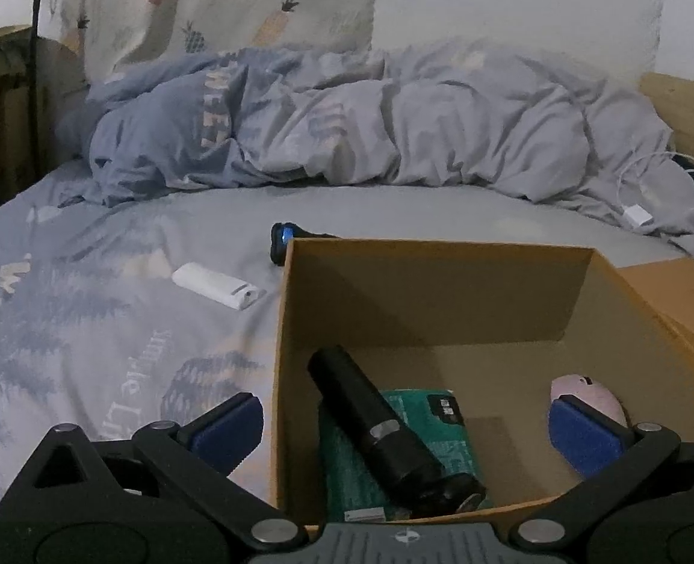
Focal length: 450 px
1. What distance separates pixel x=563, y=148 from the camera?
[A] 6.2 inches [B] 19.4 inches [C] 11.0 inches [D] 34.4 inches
D
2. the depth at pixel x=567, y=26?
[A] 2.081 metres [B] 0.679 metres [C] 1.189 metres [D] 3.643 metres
C
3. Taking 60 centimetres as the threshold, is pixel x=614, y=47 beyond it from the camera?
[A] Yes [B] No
A
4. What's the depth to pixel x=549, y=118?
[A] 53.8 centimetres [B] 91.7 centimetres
B
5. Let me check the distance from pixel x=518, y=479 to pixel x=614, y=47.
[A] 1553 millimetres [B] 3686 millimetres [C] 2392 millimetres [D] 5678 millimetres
A
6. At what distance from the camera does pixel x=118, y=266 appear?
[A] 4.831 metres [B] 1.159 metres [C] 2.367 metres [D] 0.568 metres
D
